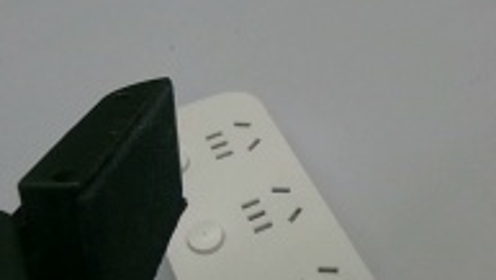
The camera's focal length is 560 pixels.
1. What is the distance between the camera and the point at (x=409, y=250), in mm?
246
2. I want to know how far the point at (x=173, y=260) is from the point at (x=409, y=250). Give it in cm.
10.5
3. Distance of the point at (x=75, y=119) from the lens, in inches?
12.6
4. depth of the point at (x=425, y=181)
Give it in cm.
26.9
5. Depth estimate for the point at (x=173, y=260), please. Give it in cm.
22.3
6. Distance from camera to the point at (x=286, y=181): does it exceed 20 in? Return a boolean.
false
